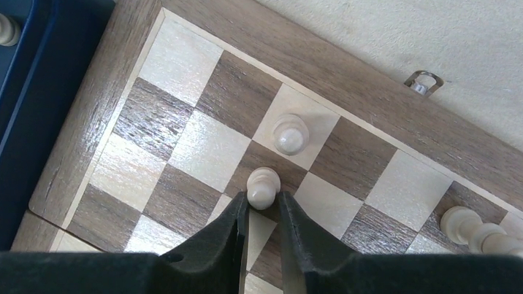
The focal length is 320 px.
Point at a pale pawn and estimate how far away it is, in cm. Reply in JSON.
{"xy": [264, 180], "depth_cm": 14.5}
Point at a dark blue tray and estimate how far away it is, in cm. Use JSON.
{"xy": [14, 83], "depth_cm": 12.0}
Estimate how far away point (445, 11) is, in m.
0.16
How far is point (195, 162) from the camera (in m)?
0.15
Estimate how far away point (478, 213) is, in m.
0.15
